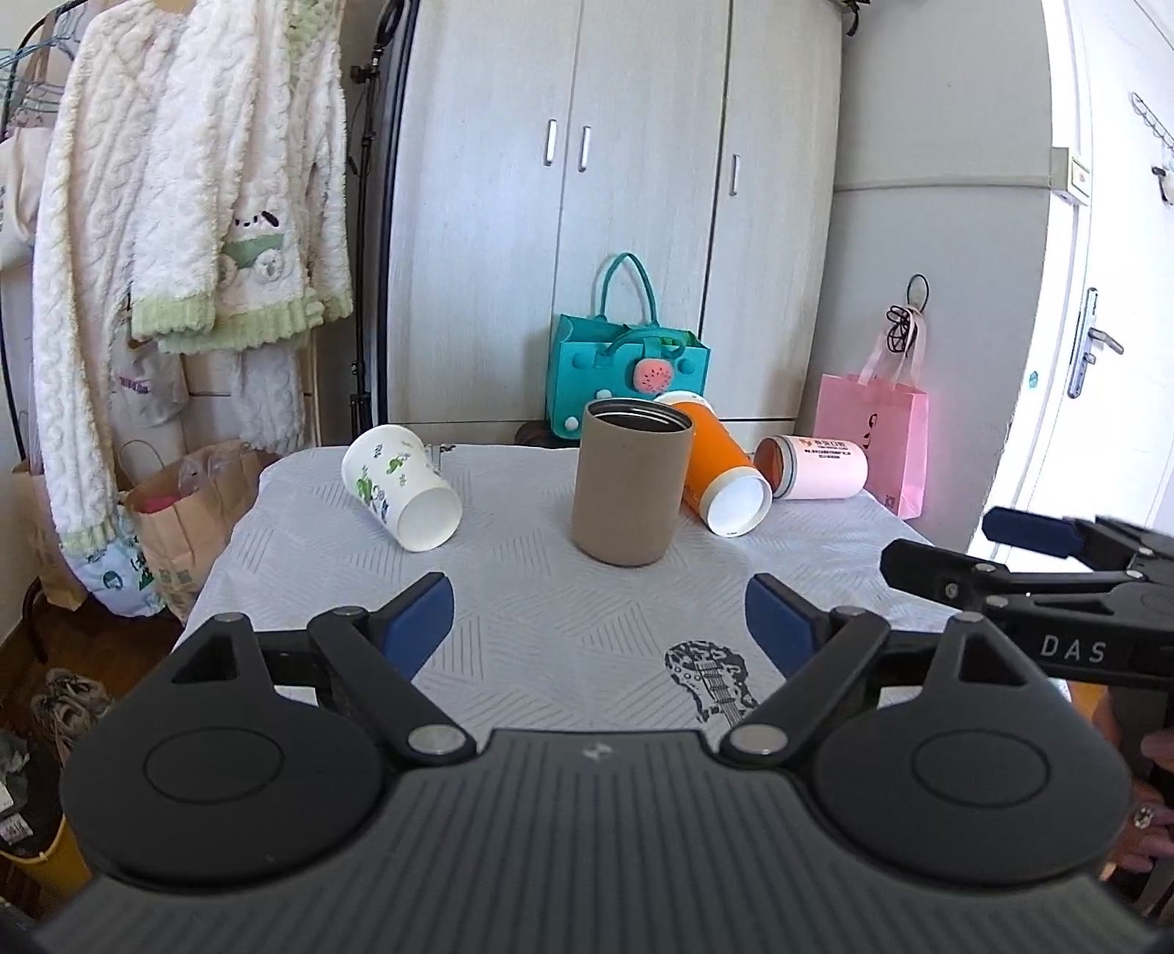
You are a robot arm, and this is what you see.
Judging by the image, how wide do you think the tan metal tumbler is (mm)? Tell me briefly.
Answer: Around 71 mm, I'd say.
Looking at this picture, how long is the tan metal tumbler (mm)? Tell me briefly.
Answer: Best guess, 115 mm.
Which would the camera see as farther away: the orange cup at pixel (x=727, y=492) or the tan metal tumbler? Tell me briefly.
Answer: The orange cup is further.
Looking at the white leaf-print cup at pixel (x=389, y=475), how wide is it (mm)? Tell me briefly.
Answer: About 54 mm across.
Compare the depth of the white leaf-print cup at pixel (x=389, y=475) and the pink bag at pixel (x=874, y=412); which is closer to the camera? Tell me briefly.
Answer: Pretty sure it's the white leaf-print cup.
